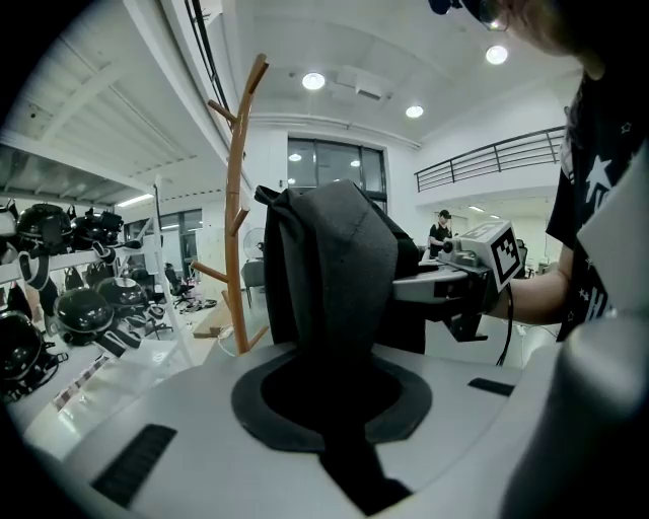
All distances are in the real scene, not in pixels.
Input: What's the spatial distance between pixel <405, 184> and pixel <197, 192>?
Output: about 6.87 m
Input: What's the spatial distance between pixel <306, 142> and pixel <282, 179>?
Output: about 1.76 m
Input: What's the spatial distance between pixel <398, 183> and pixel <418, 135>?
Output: about 2.19 m
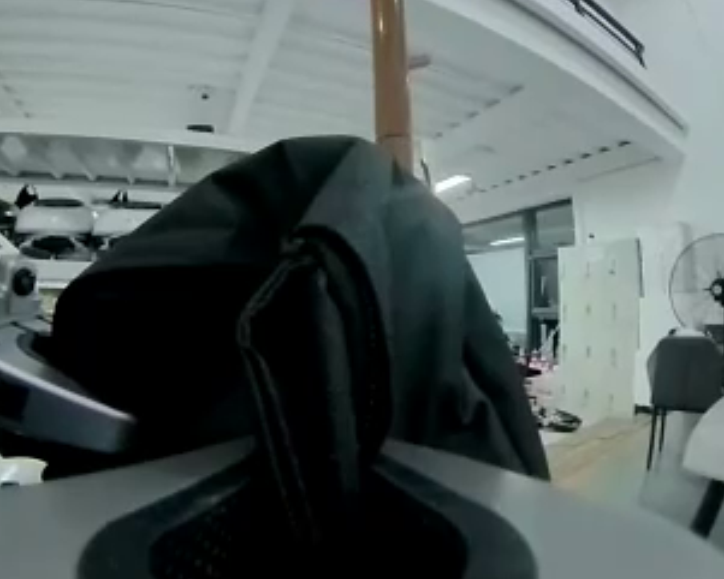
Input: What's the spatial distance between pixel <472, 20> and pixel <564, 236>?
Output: about 3.89 m
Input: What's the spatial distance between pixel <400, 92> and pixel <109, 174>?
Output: about 1.58 m
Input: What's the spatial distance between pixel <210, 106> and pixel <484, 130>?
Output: about 2.57 m
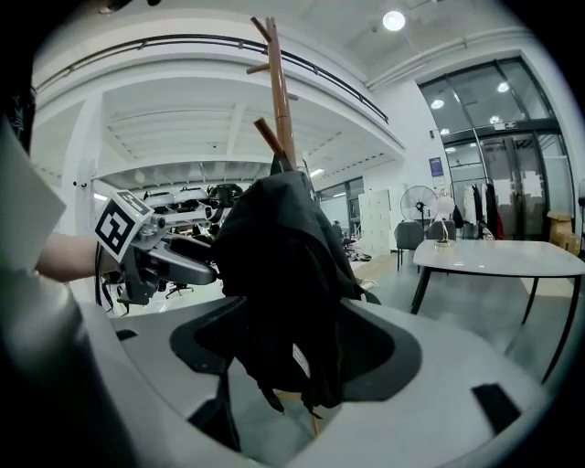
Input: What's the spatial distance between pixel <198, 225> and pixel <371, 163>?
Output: about 4.71 m
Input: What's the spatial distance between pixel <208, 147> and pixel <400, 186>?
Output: about 4.68 m
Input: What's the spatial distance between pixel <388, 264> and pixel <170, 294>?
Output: about 5.00 m
